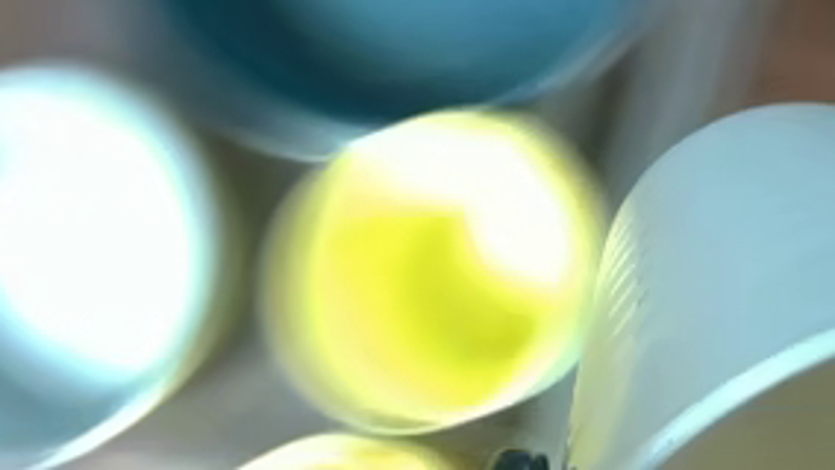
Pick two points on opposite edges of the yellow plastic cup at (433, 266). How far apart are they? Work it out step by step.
True size ≈ 7.4 cm
Opposite edges: (388, 130), (482, 411)
Size in pixels = sqrt((482 - 388)^2 + (411 - 130)^2) = 296 px
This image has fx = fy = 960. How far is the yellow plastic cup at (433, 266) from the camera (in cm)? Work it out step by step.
Depth = focal length * true size / size in pixels = 960 * 7.4 / 296 = 24.0 cm
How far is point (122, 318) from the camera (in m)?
0.338
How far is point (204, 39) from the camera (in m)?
0.291
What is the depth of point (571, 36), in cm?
32.9
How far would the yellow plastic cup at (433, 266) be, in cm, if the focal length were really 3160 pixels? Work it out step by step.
Depth = focal length * true size / size in pixels = 3160 * 7.4 / 296 = 79.0 cm
